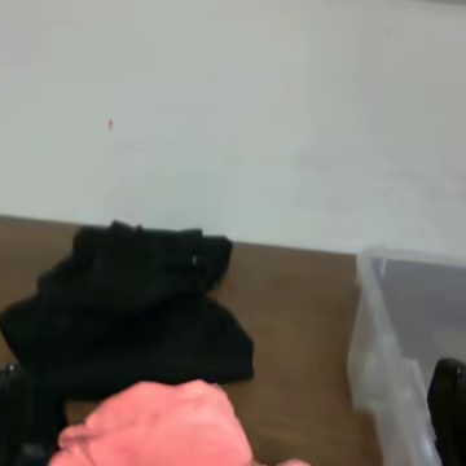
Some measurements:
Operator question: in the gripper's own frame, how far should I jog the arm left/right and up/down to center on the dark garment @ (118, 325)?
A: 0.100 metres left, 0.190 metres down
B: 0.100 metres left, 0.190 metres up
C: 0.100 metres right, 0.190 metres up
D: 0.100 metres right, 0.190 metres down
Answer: A
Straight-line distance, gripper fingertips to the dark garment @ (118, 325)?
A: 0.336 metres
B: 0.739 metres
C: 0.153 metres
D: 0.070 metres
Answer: A
